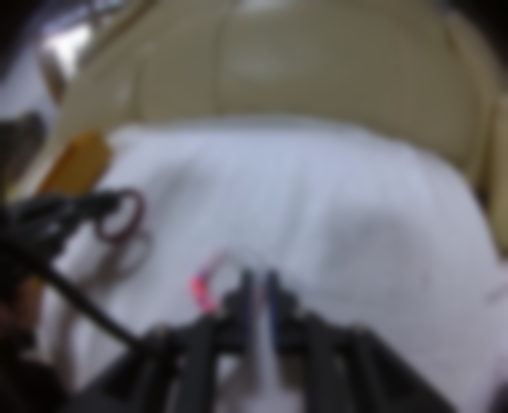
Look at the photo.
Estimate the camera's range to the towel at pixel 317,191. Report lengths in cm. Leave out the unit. 16.2
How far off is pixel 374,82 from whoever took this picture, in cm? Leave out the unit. 17.3
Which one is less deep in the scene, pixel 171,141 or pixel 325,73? pixel 325,73
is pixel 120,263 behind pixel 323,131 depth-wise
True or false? false
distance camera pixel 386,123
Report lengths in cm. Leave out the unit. 20.0
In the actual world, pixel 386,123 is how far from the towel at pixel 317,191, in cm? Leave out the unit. 17.2
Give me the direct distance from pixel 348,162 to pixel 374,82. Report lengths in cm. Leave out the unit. 13.8
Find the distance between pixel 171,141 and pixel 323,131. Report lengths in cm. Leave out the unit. 21.7
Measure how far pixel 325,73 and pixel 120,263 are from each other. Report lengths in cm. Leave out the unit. 31.7
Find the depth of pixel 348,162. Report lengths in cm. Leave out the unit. 17.9
